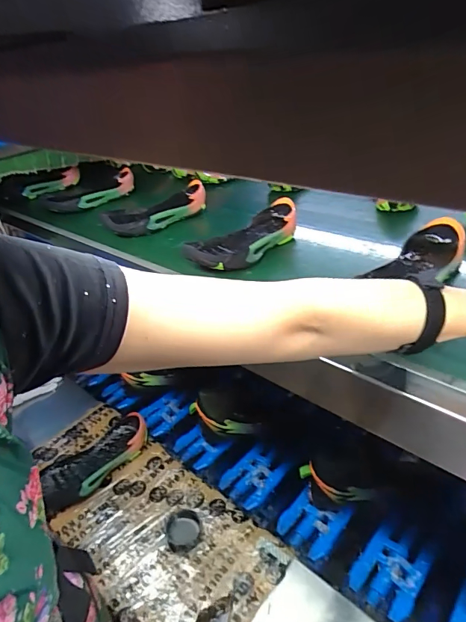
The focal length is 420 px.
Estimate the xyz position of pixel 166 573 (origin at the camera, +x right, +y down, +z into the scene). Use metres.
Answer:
(-0.104, 0.415, 0.667)

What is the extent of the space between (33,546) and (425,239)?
0.610 m

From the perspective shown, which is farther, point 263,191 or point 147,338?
point 263,191

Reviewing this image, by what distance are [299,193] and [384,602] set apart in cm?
76.7

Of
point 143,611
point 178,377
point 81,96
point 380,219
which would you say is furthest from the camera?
point 178,377

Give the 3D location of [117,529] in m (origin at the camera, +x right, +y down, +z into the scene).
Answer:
(-0.201, 0.381, 0.736)

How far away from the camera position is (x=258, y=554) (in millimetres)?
676

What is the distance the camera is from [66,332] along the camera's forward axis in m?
0.267

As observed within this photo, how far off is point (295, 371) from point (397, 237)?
1.424 feet

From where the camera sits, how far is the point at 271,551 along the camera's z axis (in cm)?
67.6

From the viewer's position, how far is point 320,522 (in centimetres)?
74.2

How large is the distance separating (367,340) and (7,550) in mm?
306

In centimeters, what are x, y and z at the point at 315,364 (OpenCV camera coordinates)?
(10.3, 6.7, 52.5)

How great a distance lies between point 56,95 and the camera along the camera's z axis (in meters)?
0.435

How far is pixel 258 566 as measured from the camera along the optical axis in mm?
661

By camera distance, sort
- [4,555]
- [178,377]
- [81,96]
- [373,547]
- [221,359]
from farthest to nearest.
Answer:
[178,377], [373,547], [81,96], [221,359], [4,555]

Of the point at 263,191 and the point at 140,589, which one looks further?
the point at 263,191

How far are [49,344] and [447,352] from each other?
0.432 meters

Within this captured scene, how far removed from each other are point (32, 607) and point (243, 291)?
25.1 cm

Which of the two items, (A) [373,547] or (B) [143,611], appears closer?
(B) [143,611]

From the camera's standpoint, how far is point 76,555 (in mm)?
505

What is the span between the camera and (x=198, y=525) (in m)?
0.712

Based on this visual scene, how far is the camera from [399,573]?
0.661 metres
